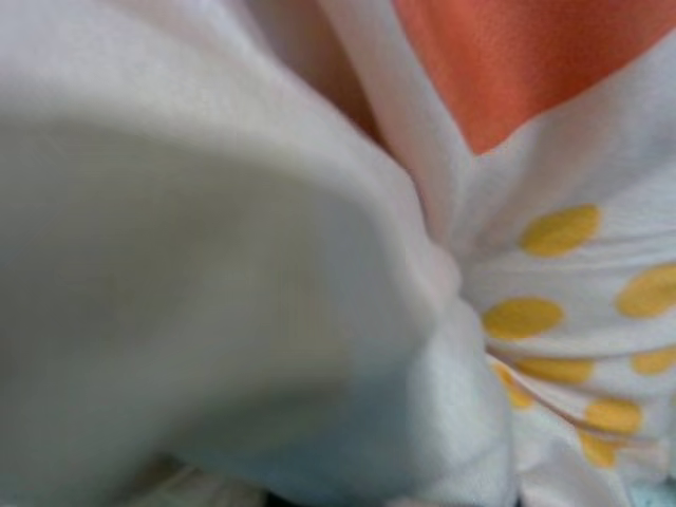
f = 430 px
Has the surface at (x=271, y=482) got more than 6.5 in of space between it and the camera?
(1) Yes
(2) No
2
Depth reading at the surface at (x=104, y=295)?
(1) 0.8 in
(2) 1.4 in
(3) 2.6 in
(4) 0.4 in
3
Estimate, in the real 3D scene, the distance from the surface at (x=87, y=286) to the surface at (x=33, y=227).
0.4 in.
